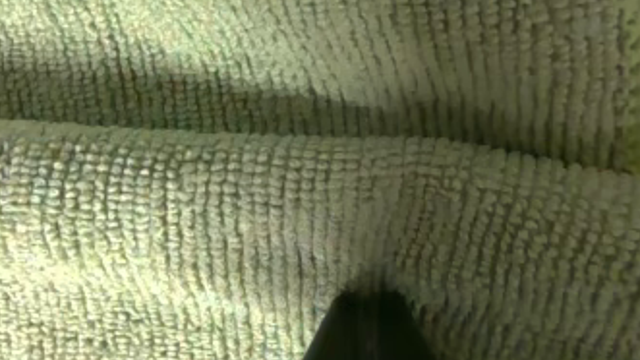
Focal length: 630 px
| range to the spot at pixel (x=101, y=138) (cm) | 9 |
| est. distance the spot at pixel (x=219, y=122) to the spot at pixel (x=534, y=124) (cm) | 4 |
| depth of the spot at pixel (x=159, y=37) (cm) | 9 |
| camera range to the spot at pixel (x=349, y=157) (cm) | 8 |
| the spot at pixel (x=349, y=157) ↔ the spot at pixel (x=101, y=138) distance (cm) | 4 |
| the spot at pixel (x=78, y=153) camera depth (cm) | 9 |
